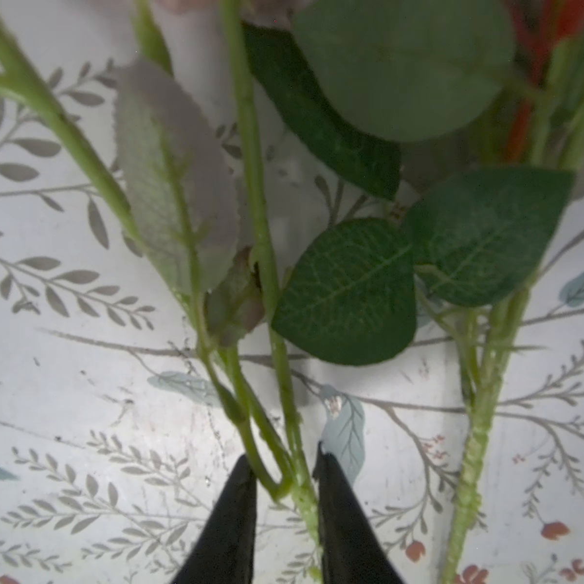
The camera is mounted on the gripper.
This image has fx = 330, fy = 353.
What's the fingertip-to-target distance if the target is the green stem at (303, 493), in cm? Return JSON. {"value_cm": 2.2}
